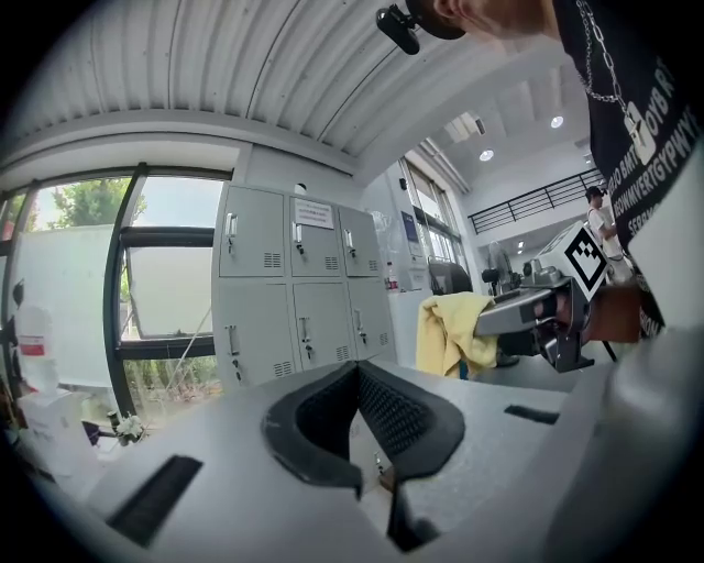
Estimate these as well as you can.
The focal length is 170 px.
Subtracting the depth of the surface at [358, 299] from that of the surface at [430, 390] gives -83.1 centimetres.
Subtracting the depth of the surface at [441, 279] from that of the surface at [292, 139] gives -100.6 centimetres.
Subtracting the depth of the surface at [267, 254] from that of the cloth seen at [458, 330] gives -50.6 centimetres.
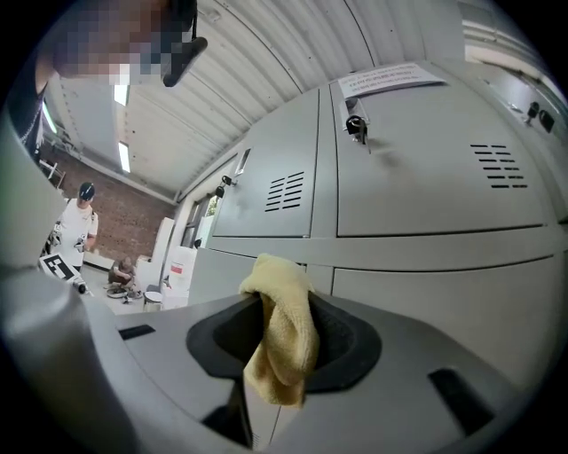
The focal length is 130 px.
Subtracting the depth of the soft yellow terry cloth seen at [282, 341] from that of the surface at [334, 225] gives 6.4 centimetres.
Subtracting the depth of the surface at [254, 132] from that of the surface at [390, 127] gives -27.4 centimetres.
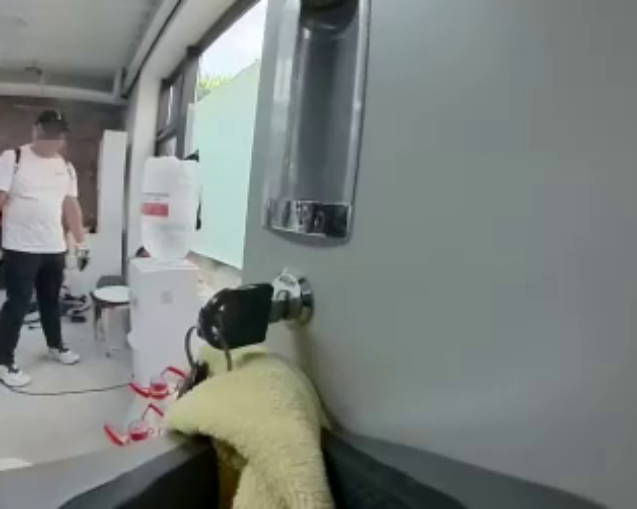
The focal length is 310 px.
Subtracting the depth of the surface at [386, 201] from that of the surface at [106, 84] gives 326.5 centimetres.
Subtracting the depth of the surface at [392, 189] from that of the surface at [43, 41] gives 208.5 centimetres.
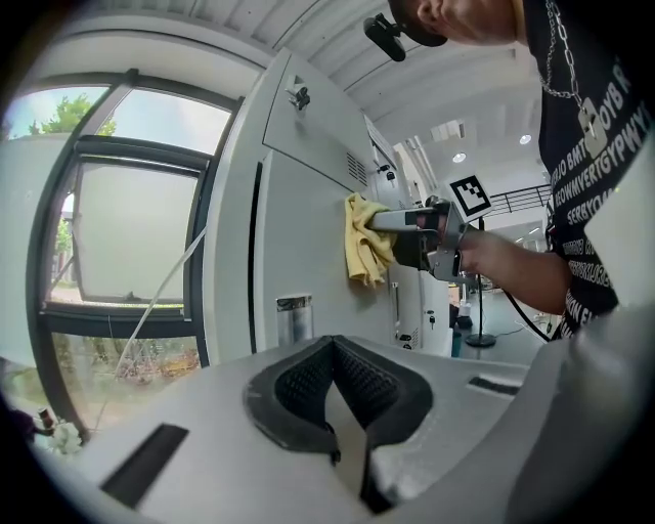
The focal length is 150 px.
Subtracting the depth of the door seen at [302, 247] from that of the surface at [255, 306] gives -3.8 centimetres.
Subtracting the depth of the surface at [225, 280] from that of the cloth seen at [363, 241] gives 11.4 centimetres.
